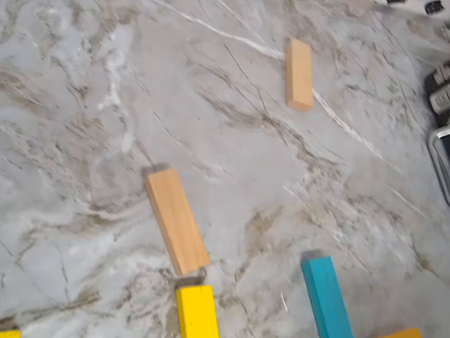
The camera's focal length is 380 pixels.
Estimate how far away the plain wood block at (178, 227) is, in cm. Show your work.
Physical span ≈ 8.9 cm
Endpoints: (158, 172), (194, 271)
Span in the image = √((194 − 158)² + (271 − 172)²) = 105 px
Depth = focal length × physical span / span in the image = 380 × 8.9 / 105 = 32.2 cm
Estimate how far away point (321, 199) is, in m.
0.429
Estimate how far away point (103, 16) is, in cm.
39.6
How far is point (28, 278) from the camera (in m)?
0.291
